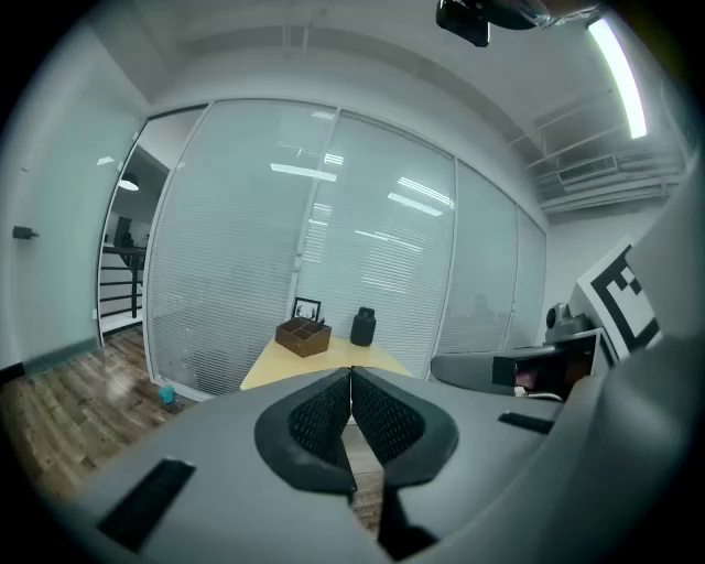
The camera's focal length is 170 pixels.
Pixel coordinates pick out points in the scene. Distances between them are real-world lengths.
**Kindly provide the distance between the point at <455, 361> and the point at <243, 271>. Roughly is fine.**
43 inches

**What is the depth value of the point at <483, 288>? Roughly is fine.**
52 inches

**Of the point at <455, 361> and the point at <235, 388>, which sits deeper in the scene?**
the point at <235, 388>

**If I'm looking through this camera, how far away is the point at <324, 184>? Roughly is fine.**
39 inches

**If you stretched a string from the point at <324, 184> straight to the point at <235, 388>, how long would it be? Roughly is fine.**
59 inches

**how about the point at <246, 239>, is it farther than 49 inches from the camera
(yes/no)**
no

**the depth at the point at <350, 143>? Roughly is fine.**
41 inches

